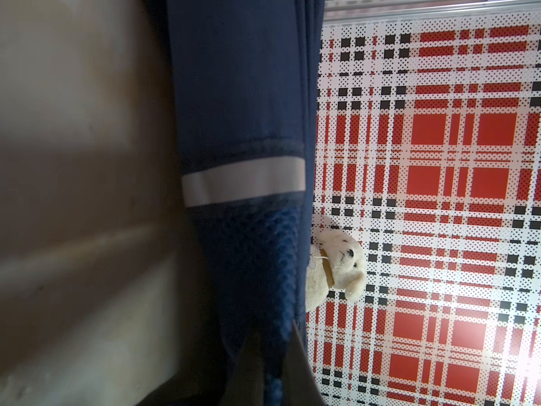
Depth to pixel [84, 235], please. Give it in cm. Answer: From the viewpoint of this photo, pixel [84, 235] is 7.5 centimeters away.
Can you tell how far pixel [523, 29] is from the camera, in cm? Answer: Along the camera's viewing axis, pixel [523, 29] is 49.0 centimeters out.
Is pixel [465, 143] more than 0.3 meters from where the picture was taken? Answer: Yes
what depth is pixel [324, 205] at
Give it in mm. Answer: Pixel [324, 205] sits 618 millimeters from the camera.
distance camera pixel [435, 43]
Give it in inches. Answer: The z-distance from the camera to pixel [435, 43] is 20.5 inches.
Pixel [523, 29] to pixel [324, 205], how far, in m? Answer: The Euclidean distance from pixel [523, 29] to pixel [324, 205] measures 0.549 meters.
